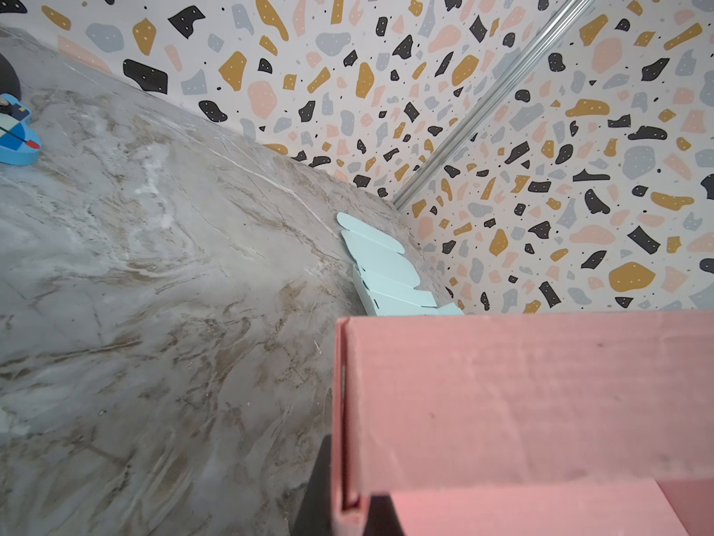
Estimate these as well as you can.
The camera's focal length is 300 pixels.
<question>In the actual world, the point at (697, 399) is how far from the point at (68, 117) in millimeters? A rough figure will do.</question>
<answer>481 millimeters</answer>
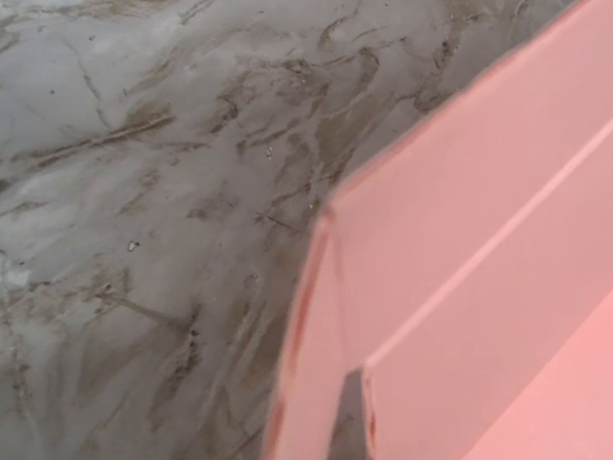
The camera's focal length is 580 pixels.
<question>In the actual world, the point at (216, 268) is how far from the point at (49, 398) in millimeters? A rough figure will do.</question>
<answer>65 millimeters</answer>
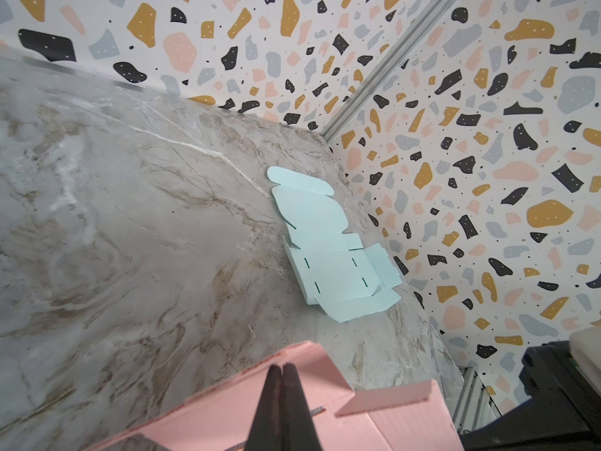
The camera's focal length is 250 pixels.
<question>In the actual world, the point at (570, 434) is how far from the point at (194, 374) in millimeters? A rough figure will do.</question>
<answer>281 millimeters</answer>
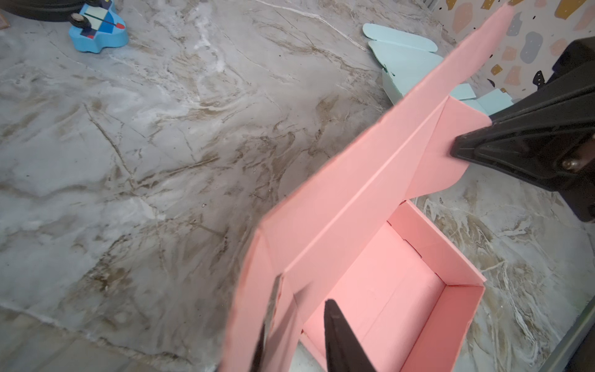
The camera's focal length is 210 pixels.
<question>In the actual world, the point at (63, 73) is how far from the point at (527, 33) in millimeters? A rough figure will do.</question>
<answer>869 millimeters</answer>
